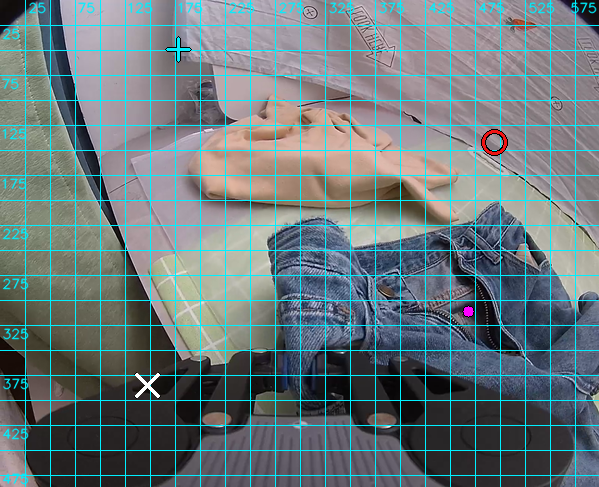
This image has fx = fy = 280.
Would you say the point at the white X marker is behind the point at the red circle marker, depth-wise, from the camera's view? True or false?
False
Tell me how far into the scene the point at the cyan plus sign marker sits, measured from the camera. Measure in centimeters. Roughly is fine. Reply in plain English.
The camera is 29 centimetres from the point at the cyan plus sign marker.
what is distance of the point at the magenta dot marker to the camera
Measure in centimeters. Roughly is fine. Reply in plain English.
That's 21 centimetres.
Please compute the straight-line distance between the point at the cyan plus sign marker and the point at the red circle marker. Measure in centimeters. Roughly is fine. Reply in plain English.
Approximately 61 centimetres.
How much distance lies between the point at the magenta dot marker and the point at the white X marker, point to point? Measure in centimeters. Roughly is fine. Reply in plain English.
Around 24 centimetres.
